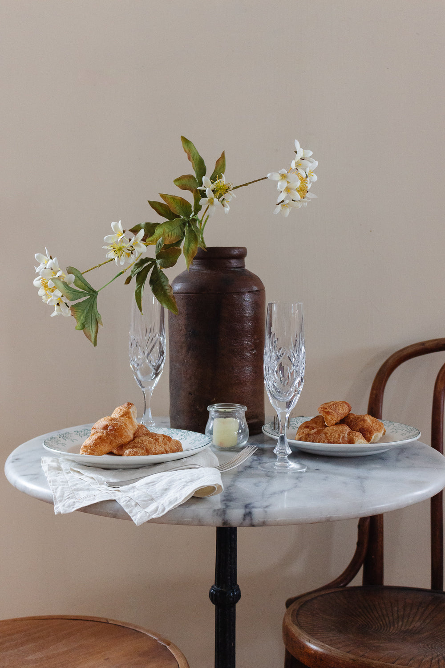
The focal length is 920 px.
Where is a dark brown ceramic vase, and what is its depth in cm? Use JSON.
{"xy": [217, 340], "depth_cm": 135.2}
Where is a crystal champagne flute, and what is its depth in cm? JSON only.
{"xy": [283, 372], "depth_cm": 121.5}
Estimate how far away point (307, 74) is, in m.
1.74
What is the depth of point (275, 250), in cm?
177.0
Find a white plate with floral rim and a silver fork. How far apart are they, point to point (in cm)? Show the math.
White plate with floral rim: pixel (81, 433), depth: about 131.8 cm
Silver fork: pixel (220, 467), depth: about 119.3 cm
Offset in the image plane: about 20.2 cm
Depth offset = 131.8 - 119.3 = 12.5 cm
Straight-line distance = sqrt(offset in the image plane^2 + depth offset^2) = sqrt(20.2^2 + 12.5^2) = 23.8 cm
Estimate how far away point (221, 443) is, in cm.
128.8
